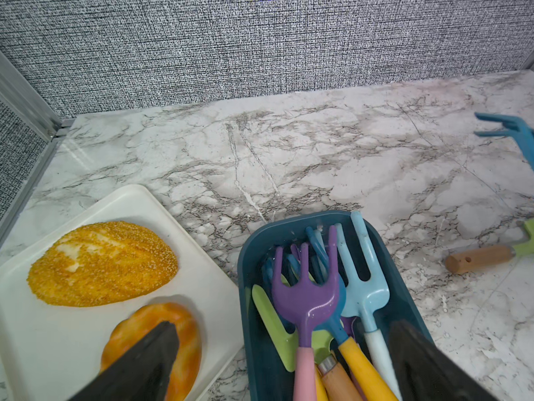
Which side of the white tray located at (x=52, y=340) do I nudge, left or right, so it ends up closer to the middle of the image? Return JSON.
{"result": "left"}
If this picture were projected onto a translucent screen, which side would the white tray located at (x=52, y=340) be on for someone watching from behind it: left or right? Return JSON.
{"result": "right"}
